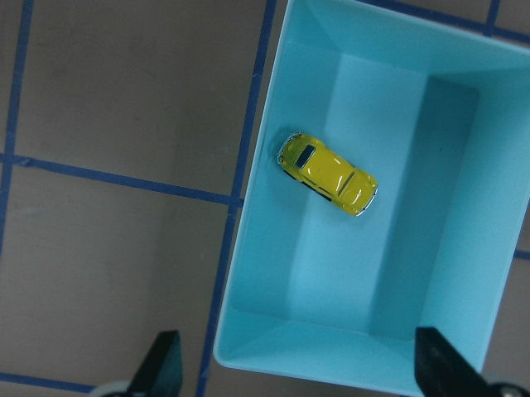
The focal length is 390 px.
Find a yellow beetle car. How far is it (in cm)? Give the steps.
Position in the image: (349, 186)
Edges: (284, 144), (371, 202)
Apparent size = √((371 − 284)² + (202 − 144)²) = 105 px
Physical size ≈ 10.8 cm
Depth = focal length × physical size ÷ apparent size = 390 × 10.8 ÷ 105 = 40.1 cm
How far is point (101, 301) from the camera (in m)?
0.426
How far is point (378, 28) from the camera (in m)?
0.341
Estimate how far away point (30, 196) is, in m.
0.408
